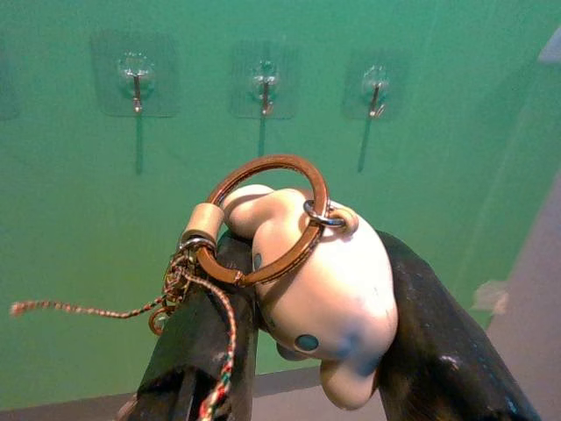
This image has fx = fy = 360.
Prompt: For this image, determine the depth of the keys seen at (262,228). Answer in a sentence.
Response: That's 76 millimetres.

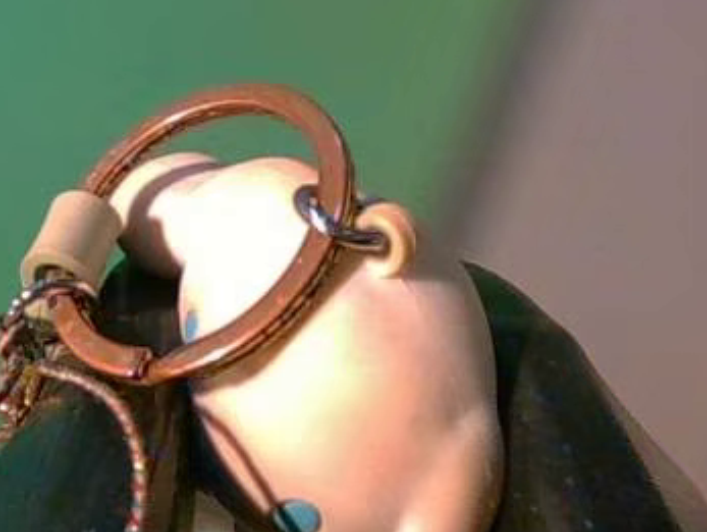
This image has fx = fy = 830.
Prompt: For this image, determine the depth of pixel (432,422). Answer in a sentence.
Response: That's 68 millimetres.

